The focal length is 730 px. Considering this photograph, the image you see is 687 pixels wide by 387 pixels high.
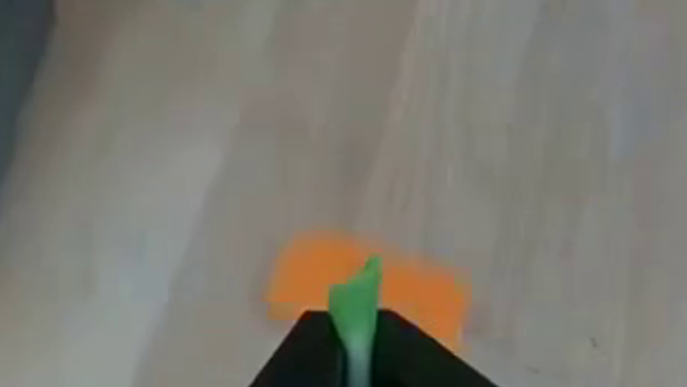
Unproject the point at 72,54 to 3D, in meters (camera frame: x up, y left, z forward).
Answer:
(0.046, 0.089, 0.232)

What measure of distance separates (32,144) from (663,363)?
0.686 ft

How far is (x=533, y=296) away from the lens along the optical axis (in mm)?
234

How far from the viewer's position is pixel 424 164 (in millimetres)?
245

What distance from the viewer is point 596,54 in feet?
0.92

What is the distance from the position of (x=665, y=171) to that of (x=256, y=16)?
154 millimetres

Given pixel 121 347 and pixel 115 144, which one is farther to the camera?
pixel 115 144

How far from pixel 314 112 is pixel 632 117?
0.383 ft

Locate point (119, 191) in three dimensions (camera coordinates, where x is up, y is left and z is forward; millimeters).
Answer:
(1, 69, 218)

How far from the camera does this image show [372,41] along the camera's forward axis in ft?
0.85

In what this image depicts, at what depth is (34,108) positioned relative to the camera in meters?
0.22

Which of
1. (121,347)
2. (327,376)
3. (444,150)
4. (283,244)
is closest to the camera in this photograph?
(327,376)

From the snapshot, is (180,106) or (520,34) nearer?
(180,106)

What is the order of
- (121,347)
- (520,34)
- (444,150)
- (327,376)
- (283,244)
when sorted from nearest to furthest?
(327,376)
(121,347)
(283,244)
(444,150)
(520,34)

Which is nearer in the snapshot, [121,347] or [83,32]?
[121,347]

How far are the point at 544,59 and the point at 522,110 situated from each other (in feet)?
0.08

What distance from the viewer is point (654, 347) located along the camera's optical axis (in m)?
0.24

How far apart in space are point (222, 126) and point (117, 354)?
0.08 meters

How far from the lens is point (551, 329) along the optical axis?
0.23 m

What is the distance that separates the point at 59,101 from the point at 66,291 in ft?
0.21

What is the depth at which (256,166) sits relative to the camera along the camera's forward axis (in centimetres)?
23.1

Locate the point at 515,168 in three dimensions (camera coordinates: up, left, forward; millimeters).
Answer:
(8, -58, 252)

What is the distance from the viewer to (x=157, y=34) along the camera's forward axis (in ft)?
0.80
